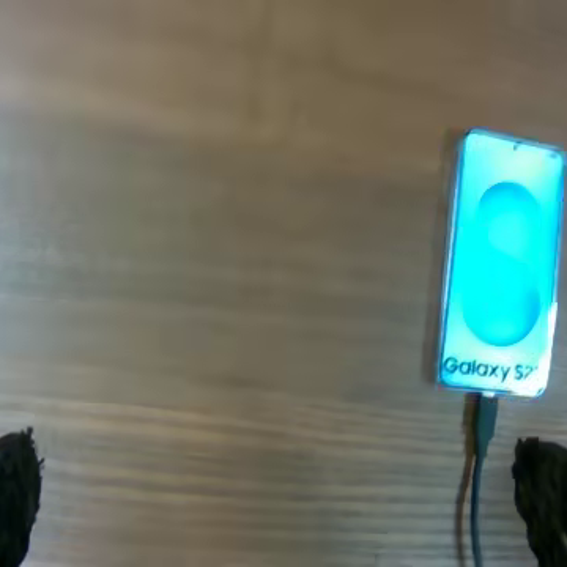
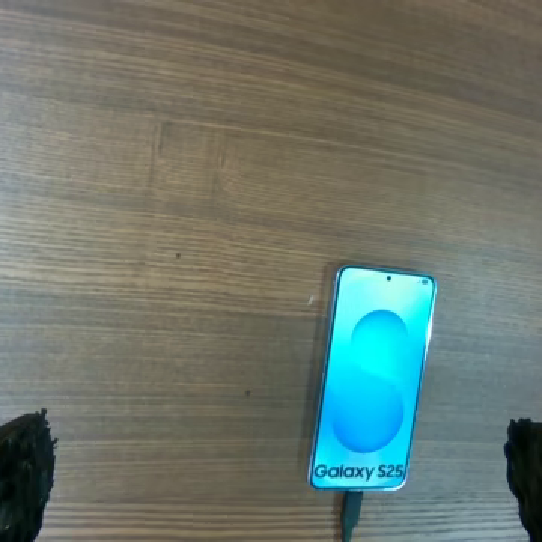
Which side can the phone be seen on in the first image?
Right.

